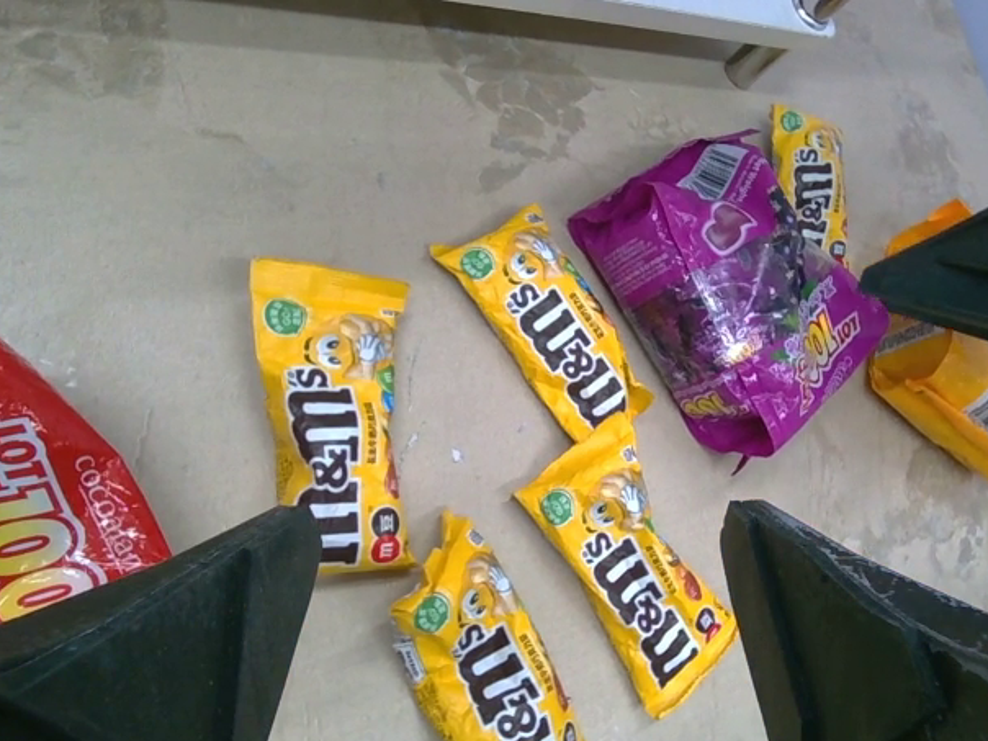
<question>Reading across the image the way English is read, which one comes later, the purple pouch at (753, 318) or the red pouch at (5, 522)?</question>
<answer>the purple pouch</answer>
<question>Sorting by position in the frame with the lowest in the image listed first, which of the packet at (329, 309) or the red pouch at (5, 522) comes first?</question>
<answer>the red pouch</answer>
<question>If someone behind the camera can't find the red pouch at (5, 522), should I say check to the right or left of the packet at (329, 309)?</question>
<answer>left</answer>
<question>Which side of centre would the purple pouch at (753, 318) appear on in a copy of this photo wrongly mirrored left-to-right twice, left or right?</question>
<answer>right</answer>
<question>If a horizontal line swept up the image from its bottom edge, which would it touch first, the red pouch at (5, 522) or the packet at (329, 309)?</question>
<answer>the red pouch</answer>
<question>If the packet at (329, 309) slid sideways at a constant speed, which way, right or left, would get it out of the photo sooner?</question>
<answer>left</answer>
